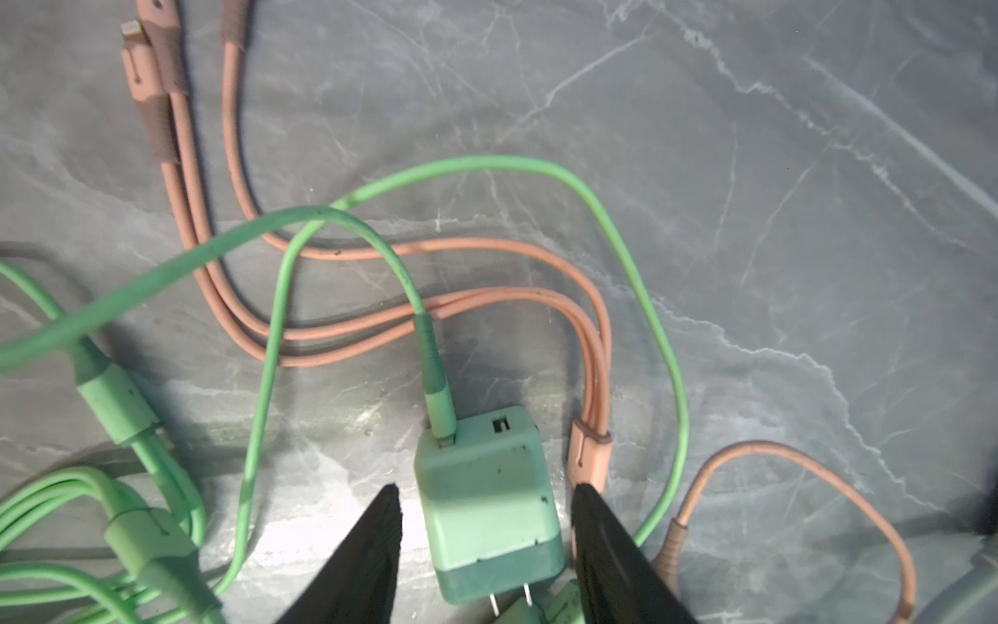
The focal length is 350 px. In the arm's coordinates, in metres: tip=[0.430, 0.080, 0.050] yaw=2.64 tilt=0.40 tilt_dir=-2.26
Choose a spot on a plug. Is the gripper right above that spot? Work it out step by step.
Plug: at (486, 497)
Going straight down, the gripper lands at: (482, 501)
Offset right in the picture: about 0.002 m
Offset up in the picture: about 0.001 m
Picture right, in the arm's axes = (cos(yaw), sin(yaw)) = (cos(2.64), sin(2.64)) = (-0.877, 0.481)
Picture up, in the arm's axes = (-sin(yaw), cos(yaw)) = (-0.481, -0.877)
Move = offset right * picture right + offset up * picture up = 0.002 * (-0.877, 0.481) + 0.001 * (-0.481, -0.877) = (-0.002, 0.000) m
New position = tip + move = (0.430, 0.080) + (-0.002, 0.000) = (0.428, 0.080) m
Length of the move = sqrt((-0.002)^2 + 0.000^2) = 0.002 m
Lined up (within 0.02 m)? 0.002 < 0.02, so yes
